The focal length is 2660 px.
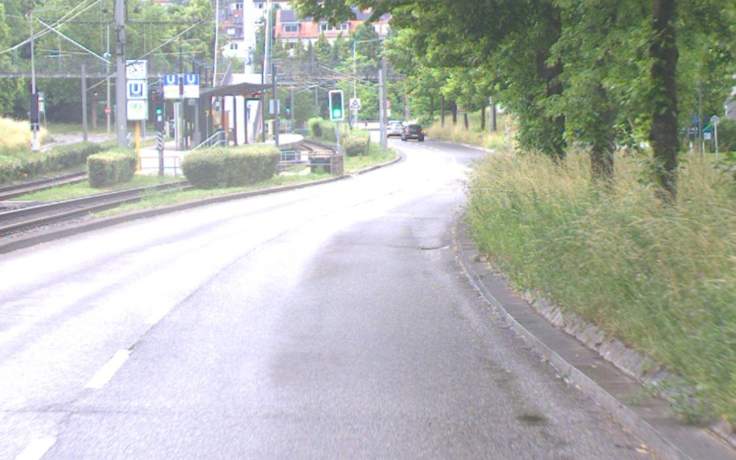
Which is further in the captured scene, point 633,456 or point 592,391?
point 592,391

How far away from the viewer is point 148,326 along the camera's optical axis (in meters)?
23.3

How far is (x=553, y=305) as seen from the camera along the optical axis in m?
25.3

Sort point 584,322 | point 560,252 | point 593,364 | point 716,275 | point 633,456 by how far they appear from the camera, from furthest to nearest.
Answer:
point 560,252, point 584,322, point 593,364, point 716,275, point 633,456

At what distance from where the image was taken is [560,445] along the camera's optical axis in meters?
14.6

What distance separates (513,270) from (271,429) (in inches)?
703

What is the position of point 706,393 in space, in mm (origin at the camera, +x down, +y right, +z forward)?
(900, 1871, 14756)

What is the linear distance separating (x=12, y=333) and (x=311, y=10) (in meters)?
32.2

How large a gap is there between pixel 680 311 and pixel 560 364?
3.01 meters

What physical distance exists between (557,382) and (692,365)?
8.42 ft

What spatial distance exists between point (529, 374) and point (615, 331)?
4.66ft

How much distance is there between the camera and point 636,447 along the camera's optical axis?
14.4 metres

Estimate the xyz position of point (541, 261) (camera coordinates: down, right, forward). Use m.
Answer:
(0.33, 1.87, 28.61)

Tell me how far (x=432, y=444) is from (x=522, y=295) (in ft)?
43.1

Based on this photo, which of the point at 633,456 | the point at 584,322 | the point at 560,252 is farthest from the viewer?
the point at 560,252

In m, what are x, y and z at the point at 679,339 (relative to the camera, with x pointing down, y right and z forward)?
(0.68, 1.96, 16.76)

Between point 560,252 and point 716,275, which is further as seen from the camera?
point 560,252

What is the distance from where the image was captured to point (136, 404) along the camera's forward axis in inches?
638

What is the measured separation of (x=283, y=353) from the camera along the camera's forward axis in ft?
67.5

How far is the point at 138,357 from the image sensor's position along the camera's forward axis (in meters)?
19.5

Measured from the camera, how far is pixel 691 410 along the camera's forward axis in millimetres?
14925

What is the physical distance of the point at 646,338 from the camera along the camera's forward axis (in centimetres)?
1796

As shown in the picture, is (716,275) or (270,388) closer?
(716,275)
